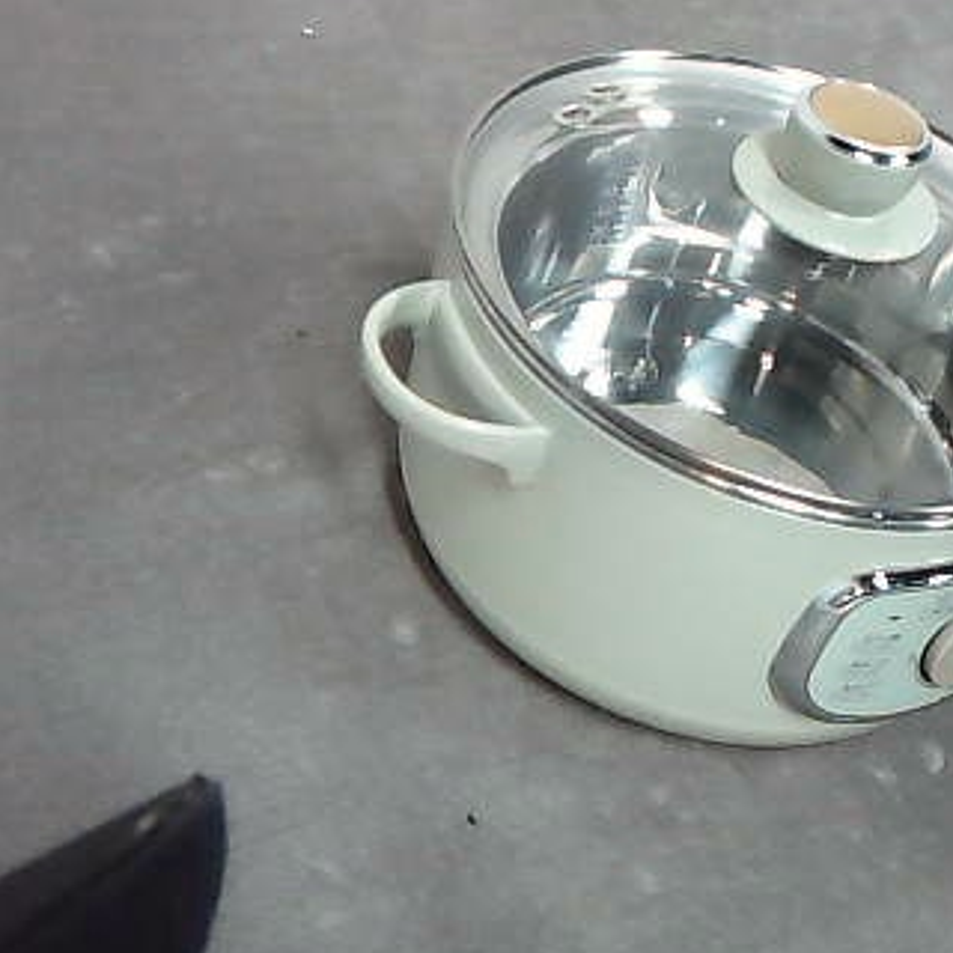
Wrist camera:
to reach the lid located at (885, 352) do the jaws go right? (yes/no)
Yes

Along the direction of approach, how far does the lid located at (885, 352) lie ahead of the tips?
17.2 inches

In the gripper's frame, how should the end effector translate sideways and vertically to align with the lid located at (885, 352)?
Right by 3.4 inches, then down by 2.0 inches

